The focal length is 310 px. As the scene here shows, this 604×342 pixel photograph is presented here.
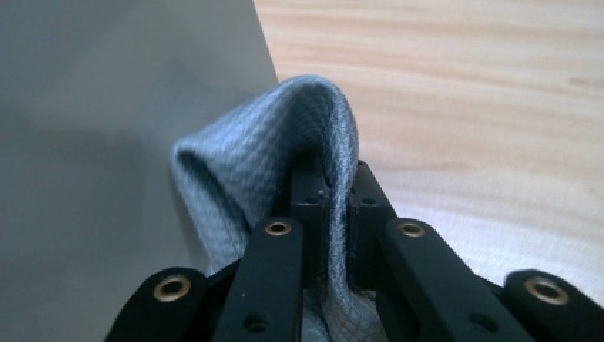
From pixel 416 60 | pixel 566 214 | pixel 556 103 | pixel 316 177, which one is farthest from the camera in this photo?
pixel 416 60

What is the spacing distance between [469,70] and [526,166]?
0.206 feet

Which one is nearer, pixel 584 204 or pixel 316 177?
pixel 316 177

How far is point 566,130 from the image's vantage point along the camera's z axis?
13.9 centimetres

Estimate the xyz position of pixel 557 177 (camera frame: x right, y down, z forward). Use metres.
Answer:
(0.107, 0.003, 0.128)

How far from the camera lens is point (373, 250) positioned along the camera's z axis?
0.079 metres

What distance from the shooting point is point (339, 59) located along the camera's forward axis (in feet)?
0.628

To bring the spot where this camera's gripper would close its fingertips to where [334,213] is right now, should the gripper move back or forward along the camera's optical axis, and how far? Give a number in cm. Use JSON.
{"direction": "back", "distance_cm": 2.7}

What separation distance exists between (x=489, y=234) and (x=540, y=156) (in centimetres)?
4.6

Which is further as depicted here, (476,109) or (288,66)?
(288,66)

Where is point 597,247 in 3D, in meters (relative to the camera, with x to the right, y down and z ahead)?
(0.109, 0.028, 0.113)

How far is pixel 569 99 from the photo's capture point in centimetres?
14.7

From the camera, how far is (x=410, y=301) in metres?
0.058

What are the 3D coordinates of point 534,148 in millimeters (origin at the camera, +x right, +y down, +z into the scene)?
(104, -10, 137)

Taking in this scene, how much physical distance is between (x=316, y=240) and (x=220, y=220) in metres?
0.032

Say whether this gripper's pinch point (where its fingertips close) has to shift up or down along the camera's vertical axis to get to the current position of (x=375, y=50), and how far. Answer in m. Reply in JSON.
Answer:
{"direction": "up", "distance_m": 0.080}

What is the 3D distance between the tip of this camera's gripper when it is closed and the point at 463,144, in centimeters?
7.7

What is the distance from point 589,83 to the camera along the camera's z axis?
149 millimetres

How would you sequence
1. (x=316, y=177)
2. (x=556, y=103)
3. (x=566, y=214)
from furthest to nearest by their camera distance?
1. (x=556, y=103)
2. (x=566, y=214)
3. (x=316, y=177)

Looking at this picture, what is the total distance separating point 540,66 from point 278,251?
0.578ft

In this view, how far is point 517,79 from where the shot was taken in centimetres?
15.8

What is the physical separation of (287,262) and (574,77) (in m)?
0.178

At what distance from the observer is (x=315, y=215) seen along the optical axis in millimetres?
79

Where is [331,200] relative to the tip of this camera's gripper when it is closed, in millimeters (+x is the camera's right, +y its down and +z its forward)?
(0, 2, -26)

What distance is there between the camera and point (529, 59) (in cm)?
16.4

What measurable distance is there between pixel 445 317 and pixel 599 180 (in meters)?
0.126

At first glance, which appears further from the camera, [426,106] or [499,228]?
[426,106]
